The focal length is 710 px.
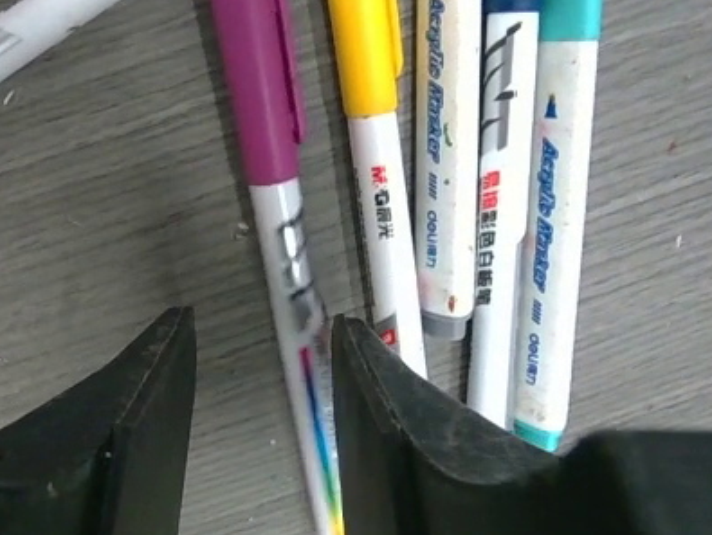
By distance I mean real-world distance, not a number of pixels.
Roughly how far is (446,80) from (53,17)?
0.249 ft

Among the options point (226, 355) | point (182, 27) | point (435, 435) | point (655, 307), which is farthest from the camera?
point (655, 307)

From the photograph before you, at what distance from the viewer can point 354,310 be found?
162mm

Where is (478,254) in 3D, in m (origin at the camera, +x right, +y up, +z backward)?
(0.026, 0.003, -0.157)

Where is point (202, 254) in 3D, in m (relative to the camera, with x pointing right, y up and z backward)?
(-0.033, 0.003, -0.150)

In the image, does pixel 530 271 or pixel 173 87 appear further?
pixel 530 271

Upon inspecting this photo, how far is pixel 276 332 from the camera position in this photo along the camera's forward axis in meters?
0.16

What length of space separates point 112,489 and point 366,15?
0.10 m

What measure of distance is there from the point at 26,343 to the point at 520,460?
0.11 metres

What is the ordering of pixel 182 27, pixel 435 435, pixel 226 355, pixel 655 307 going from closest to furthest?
1. pixel 435 435
2. pixel 182 27
3. pixel 226 355
4. pixel 655 307

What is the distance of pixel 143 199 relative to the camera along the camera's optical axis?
0.14 metres

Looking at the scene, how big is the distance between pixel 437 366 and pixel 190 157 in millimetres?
75

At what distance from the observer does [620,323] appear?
0.18 m

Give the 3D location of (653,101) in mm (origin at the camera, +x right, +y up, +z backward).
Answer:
(65, 37, -164)

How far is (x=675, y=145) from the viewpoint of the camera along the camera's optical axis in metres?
0.17

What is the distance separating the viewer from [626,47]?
159 mm

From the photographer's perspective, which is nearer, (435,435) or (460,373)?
(435,435)

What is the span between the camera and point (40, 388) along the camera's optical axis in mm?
150

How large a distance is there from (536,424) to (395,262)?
2.11 inches

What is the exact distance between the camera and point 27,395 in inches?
5.91

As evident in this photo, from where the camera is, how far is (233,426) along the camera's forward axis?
163 mm

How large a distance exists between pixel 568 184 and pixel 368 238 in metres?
0.04
